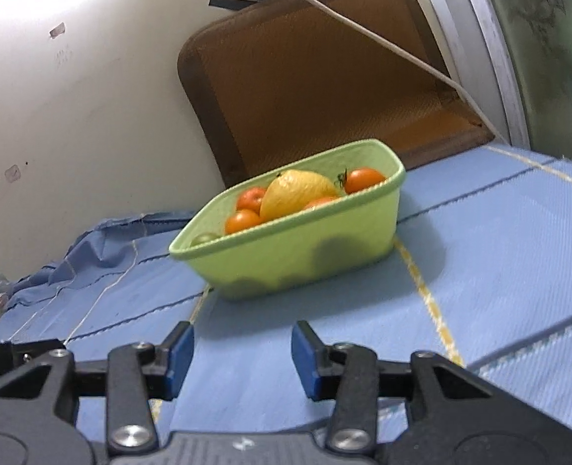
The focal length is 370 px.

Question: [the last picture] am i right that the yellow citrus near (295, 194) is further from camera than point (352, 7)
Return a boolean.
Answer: False

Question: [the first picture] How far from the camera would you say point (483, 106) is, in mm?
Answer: 510

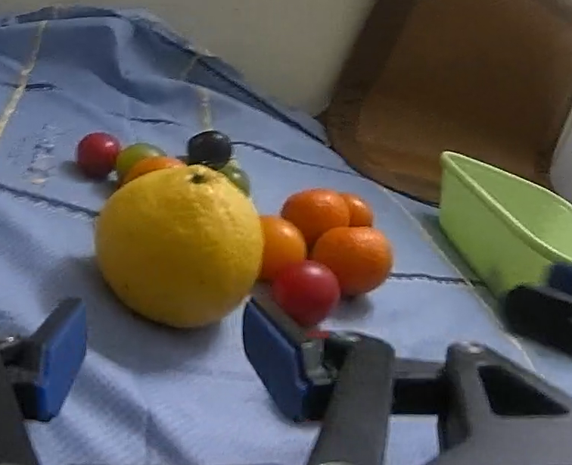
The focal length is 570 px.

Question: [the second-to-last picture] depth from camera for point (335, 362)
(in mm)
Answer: 99

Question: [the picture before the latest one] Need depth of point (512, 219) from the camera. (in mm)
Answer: 222

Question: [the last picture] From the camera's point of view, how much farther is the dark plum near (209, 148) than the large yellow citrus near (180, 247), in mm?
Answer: 167

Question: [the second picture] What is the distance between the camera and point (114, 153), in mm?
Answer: 295

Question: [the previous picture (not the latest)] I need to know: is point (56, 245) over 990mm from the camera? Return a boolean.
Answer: False

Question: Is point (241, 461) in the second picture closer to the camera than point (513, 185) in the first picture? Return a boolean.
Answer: True

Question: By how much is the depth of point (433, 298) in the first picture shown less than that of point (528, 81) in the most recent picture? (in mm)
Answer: 472

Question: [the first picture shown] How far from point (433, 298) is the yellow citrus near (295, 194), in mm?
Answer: 129

